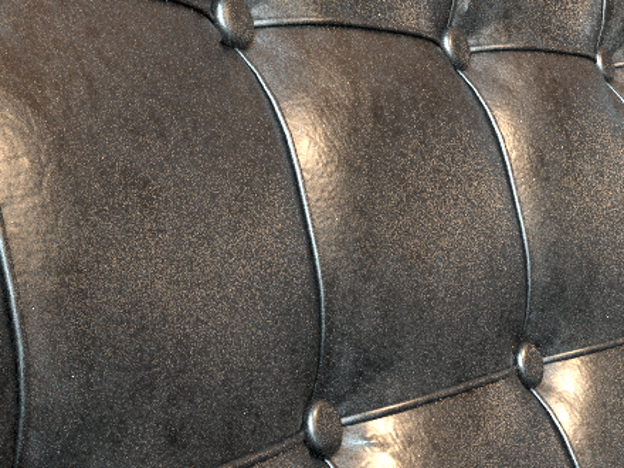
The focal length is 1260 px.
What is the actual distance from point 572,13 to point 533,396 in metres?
0.24

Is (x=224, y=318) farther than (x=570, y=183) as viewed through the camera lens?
No

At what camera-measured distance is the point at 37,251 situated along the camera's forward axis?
381 mm

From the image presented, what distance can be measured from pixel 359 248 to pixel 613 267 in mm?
228

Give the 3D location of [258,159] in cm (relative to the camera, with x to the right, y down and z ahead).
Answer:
(-2, -3, 50)

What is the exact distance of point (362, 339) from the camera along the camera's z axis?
0.53 m

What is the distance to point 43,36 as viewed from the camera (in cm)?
41

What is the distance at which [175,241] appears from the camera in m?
0.44

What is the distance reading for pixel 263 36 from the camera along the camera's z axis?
0.55 metres

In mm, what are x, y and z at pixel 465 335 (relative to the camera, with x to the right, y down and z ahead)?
(72, 47, 586)

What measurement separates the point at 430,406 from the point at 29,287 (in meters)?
0.23

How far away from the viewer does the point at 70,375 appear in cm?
38

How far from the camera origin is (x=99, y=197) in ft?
1.34

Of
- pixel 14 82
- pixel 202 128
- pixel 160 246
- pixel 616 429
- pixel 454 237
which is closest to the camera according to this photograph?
pixel 14 82

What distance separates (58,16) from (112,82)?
28 mm

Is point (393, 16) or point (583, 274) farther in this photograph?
point (583, 274)

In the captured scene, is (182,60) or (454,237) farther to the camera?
(454,237)

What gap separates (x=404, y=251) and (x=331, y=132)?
6cm

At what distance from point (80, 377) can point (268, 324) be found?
0.34 ft

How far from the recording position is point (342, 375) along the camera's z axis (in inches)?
20.9

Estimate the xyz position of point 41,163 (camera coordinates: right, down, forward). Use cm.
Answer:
(-8, -2, 39)

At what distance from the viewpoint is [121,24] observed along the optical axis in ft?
1.47

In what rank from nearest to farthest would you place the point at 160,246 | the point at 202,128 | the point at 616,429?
the point at 160,246, the point at 202,128, the point at 616,429
